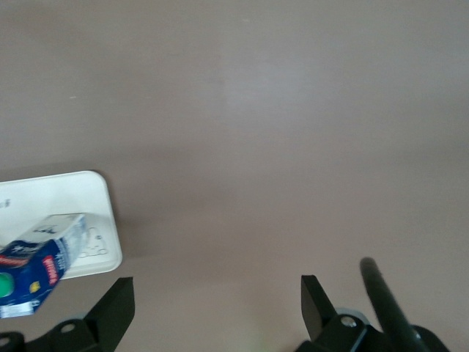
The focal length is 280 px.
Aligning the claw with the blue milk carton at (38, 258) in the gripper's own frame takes 0.28 m to the left and 0.09 m down.
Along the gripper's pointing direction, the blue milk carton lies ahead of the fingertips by 0.25 m.
